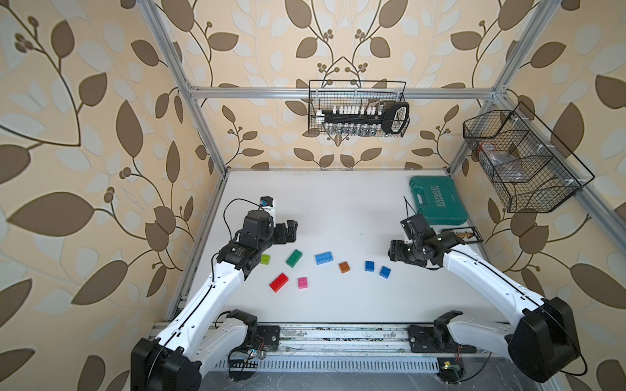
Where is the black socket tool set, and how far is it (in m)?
(386, 118), 0.849 m
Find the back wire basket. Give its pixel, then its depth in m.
(323, 95), 0.924 m
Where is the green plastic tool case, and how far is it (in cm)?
(438, 201), 103.3 cm
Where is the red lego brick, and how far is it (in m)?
(281, 281), 0.861 m
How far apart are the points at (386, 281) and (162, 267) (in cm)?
78.6
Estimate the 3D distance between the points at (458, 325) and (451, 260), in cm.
20.3
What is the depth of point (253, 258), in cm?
56.7
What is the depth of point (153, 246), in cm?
76.8
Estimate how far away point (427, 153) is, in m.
1.18
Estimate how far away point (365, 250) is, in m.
0.95
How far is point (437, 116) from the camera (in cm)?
102.8
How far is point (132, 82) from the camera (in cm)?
69.4
